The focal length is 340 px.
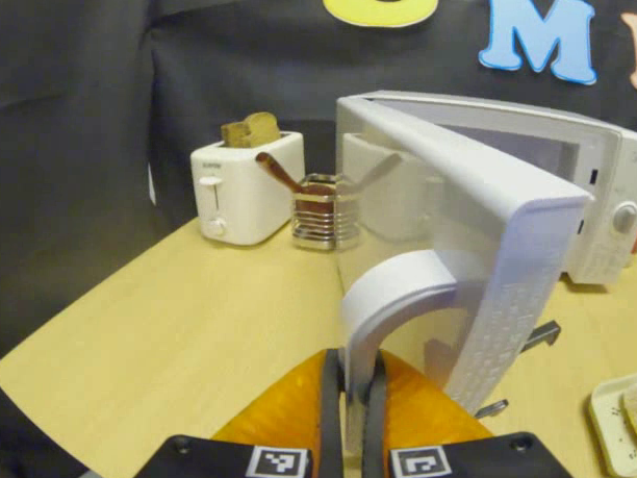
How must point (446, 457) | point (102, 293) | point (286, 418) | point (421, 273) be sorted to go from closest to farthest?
point (446, 457) → point (286, 418) → point (421, 273) → point (102, 293)

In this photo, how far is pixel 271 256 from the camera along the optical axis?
53.4cm

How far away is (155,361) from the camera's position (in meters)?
0.319

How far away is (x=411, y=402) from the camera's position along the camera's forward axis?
0.099 metres

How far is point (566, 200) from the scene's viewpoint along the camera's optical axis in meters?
0.077

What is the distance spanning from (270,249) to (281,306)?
0.159 m

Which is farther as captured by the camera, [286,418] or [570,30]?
[570,30]

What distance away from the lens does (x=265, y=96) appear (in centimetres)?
78.5

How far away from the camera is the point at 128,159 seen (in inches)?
31.23

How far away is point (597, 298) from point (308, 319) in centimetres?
43.3

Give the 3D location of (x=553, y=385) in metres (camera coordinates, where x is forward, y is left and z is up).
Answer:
(0.257, -0.242, -0.186)

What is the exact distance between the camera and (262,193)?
1.735 feet

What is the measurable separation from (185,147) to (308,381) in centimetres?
92.2

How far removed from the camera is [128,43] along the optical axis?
25.41 inches

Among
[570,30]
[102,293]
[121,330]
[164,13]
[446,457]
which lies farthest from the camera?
[164,13]

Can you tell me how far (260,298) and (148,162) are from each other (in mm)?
698

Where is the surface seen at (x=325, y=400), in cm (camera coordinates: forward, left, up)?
(10.5, -0.1, -6.5)

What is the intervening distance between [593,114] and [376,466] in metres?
1.057

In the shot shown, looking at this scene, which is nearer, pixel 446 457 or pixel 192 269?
pixel 446 457

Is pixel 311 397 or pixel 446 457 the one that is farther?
pixel 311 397

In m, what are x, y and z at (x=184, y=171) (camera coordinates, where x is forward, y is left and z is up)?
(0.912, 0.400, 0.219)

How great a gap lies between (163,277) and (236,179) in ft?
0.671

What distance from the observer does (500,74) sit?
26.26 inches
